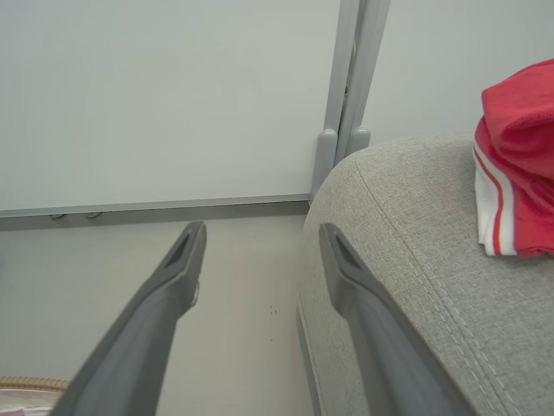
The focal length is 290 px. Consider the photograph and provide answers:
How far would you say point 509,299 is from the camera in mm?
164

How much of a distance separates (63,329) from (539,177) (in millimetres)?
650

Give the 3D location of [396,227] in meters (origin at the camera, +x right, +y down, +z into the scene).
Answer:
(0.092, 0.015, 0.229)

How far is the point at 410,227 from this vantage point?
0.223 meters

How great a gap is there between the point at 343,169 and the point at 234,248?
371 mm

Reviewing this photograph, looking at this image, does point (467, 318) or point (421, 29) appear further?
point (421, 29)

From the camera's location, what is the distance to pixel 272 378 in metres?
0.432

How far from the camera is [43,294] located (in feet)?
1.688

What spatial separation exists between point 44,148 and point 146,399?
644mm

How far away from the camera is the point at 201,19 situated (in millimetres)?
432

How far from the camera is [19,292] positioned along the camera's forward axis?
1.685 ft

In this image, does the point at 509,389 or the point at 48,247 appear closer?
the point at 509,389

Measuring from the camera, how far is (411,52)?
0.516 metres

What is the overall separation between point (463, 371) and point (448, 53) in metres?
0.561

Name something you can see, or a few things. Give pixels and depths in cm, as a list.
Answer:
- grey seat [431, 323]: 17.6 cm

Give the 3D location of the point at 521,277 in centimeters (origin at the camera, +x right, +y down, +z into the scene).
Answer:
(14.0, 4.0, 17.0)

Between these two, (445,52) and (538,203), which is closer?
(538,203)

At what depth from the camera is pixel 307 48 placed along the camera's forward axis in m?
0.485
